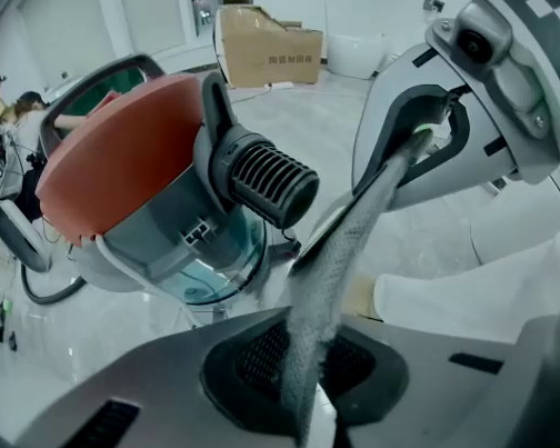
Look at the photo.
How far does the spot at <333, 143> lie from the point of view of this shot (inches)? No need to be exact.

Approx. 29 in.

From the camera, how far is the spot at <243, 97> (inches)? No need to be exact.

Approx. 41 in.

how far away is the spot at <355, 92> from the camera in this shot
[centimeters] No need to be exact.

Approx. 117 cm.

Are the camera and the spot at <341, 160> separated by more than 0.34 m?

Yes.

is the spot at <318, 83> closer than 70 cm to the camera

No.

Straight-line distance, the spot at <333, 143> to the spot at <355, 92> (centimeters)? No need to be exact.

Approx. 96 cm.

